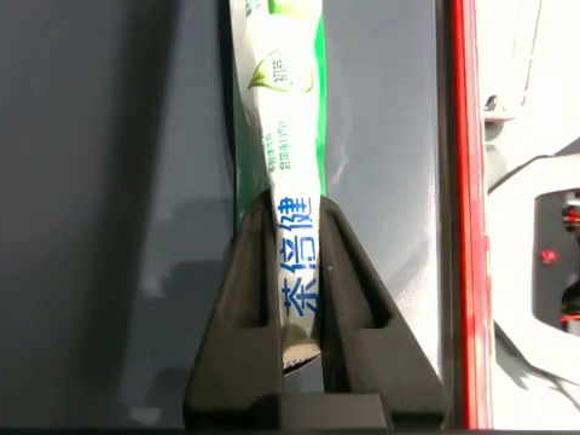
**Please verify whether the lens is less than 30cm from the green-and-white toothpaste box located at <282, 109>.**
Yep

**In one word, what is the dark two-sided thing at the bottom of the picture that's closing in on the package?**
Gripper

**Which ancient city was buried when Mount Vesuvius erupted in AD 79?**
The Roman city of Pompeii was buried by the eruption.

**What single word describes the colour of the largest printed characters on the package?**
Blue

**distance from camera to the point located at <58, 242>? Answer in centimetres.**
20.6cm

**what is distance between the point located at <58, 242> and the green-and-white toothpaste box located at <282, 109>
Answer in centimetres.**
15.8cm

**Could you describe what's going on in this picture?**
A dark gripper is holding a long white-and-green package with blue Chinese characters on it, over a smooth grey surface. A red edge runs down the right side, and beyond it are some white parts, one with a dark panel that has red details.

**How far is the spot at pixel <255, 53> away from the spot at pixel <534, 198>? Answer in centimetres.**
86.9cm

